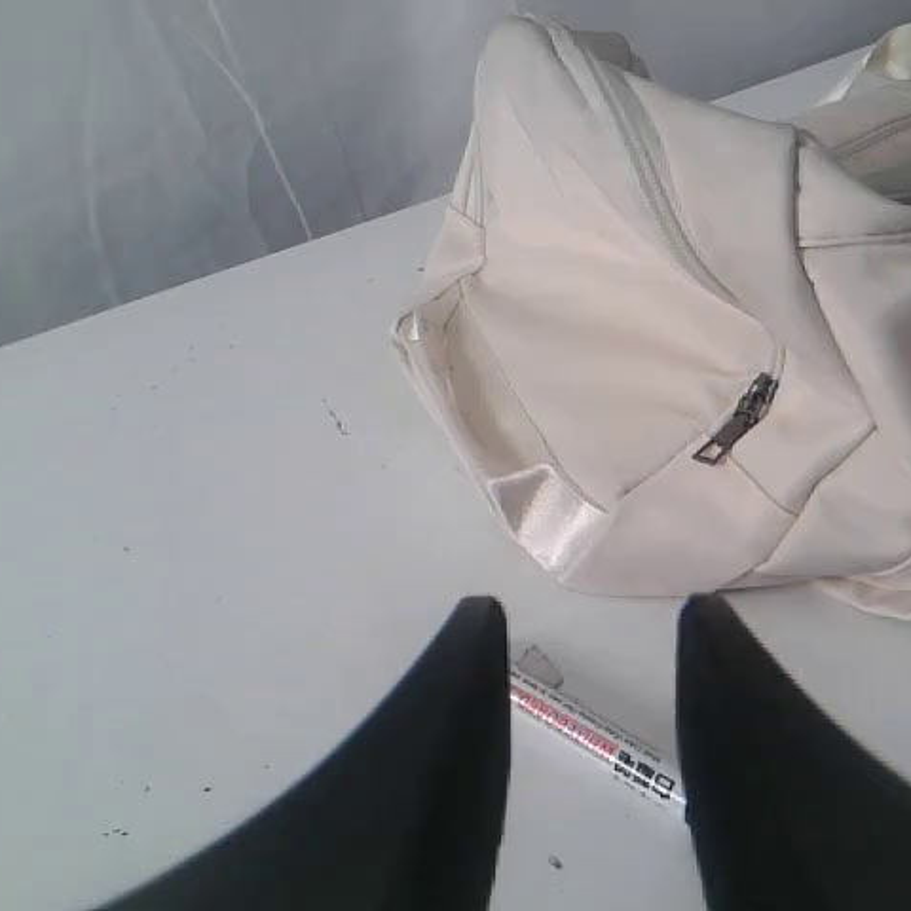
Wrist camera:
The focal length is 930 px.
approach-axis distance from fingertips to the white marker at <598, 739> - 0.135 metres.
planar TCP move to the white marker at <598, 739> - 0.005 metres to the right / 0.124 metres down.
